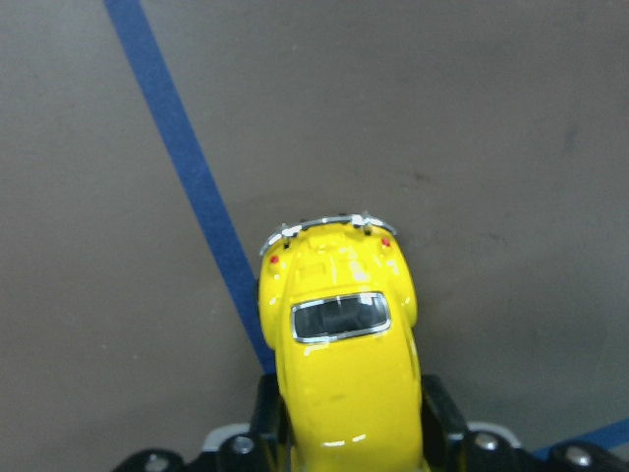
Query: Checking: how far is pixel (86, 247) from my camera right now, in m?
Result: Around 0.153 m
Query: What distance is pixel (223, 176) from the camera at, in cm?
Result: Around 14.7 cm
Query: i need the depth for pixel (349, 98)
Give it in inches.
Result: Around 5.6 in
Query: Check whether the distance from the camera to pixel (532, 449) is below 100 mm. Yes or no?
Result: No
